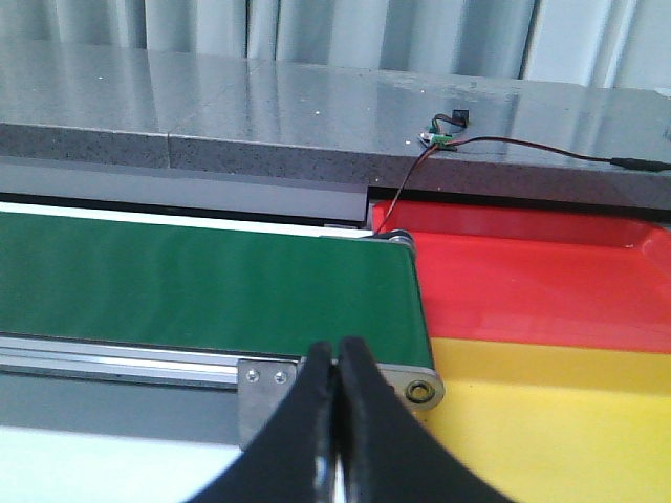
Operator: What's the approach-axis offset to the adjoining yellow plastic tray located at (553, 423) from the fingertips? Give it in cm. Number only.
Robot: 18.3
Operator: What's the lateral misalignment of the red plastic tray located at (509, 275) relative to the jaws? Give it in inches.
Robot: right by 6.8
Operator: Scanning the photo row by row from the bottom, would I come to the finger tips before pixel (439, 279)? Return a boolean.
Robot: True
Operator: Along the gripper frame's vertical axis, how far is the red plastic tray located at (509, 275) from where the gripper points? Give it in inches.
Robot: down by 5.8
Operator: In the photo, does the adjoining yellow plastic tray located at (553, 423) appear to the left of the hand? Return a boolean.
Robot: False
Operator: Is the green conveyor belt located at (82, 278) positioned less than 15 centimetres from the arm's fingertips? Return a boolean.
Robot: False
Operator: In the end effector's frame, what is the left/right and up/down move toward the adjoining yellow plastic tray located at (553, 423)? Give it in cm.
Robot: right by 14.2, down by 16.5
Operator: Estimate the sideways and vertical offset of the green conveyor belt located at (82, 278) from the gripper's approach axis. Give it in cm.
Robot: left by 17.0, down by 7.4
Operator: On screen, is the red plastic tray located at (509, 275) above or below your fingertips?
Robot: Above
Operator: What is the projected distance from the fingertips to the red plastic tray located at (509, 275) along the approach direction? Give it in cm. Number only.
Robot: 38.3
